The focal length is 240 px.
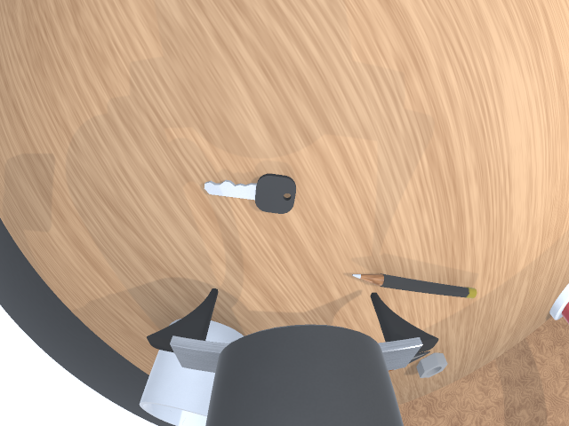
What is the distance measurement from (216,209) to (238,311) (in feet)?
0.280

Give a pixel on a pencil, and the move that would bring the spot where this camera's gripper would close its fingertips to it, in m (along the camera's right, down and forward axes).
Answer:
(418,285), offset (0.086, -0.002, -0.001)

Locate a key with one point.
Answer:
(260, 192)

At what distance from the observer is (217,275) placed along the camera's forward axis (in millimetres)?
154

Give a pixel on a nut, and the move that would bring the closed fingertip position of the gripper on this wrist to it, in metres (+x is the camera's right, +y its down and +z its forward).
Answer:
[431,364], offset (0.160, 0.119, 0.055)

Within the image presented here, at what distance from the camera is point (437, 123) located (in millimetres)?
107

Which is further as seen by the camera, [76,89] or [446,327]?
[446,327]

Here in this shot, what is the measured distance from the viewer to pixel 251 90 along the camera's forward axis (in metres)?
0.103

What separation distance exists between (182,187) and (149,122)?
4.1 cm

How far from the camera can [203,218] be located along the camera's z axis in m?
0.135

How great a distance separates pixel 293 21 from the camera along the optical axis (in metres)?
0.088

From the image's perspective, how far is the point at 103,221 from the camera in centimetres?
13.7

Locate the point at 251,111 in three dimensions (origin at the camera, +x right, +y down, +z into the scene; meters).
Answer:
(-0.016, -0.048, 0.108)

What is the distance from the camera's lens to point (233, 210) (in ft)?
0.433

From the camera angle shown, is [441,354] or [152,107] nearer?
[152,107]

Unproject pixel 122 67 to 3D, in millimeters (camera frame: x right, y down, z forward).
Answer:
(-86, -78, 94)

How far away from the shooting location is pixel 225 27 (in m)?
0.088

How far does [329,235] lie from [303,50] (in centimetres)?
10.0

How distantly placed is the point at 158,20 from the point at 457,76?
158 mm

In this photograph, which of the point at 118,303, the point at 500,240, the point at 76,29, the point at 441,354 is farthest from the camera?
the point at 441,354
